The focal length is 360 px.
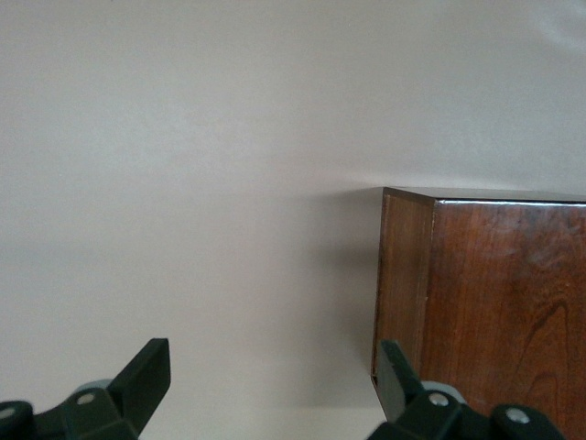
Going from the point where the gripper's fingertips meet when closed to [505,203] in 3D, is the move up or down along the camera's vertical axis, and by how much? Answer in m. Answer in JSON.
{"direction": "up", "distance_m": 0.084}

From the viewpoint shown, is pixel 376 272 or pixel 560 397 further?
pixel 376 272

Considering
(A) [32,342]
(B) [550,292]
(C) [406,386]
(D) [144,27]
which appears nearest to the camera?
(C) [406,386]

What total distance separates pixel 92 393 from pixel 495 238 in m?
0.405

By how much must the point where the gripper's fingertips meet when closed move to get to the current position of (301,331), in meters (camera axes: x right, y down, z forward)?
(0.021, 0.129, 0.467)

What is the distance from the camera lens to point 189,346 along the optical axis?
63.2 centimetres

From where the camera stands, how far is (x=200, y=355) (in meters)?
0.635

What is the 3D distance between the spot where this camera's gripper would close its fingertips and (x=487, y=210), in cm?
32.4

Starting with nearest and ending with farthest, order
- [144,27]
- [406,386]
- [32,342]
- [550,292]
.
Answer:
[406,386], [550,292], [144,27], [32,342]

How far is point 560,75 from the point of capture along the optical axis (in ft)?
1.890

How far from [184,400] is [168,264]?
257 mm

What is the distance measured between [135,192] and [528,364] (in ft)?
1.999

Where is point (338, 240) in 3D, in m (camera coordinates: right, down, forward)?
(0.073, 0.028, 0.609)

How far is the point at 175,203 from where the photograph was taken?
593 millimetres

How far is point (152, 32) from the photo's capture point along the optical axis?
0.553 m

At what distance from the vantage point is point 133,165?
58.3cm

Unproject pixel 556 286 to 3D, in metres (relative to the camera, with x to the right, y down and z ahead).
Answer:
(0.297, 0.071, 0.402)

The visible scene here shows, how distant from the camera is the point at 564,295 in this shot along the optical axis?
1.324 ft

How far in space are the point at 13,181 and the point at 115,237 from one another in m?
0.188

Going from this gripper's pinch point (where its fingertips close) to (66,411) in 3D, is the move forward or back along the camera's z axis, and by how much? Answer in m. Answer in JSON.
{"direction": "back", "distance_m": 0.064}

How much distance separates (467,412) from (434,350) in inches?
13.27

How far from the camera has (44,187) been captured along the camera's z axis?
585 mm

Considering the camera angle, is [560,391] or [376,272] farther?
[376,272]

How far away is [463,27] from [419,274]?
416 mm

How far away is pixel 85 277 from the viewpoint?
0.609 meters

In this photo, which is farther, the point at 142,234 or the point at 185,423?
the point at 185,423

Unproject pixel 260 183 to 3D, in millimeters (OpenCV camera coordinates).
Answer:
(-59, -67, 592)
